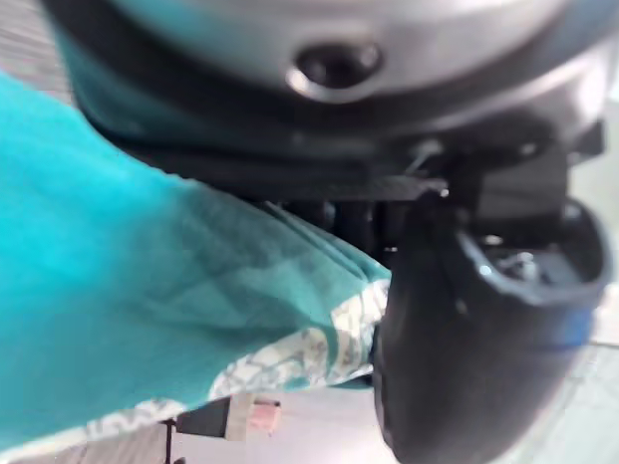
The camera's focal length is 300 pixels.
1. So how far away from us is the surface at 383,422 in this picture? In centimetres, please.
Approximately 7.1cm.
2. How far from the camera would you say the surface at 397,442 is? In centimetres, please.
Looks like 6.7cm.
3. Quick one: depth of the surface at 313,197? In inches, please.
2.8in or so.
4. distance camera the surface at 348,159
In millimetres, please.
52mm, roughly.
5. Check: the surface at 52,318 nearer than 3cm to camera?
no
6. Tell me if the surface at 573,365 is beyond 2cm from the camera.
yes
